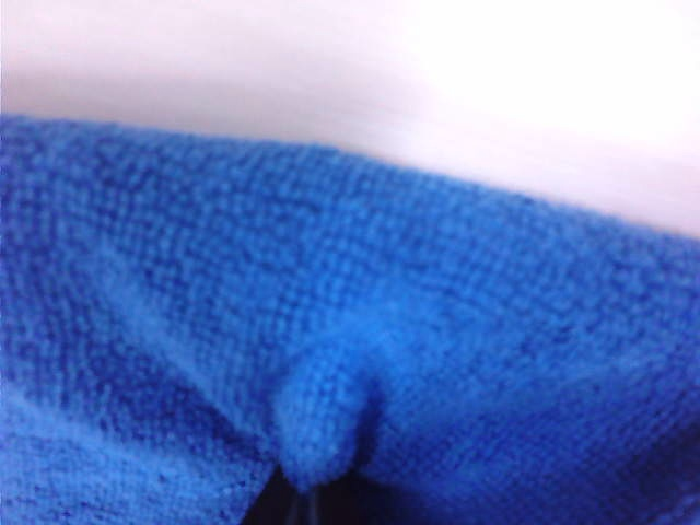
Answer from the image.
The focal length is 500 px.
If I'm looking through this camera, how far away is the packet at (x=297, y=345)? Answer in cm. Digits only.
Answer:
not in the image
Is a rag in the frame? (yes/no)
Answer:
yes
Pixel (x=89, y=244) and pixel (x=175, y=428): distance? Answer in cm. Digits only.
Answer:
3.6
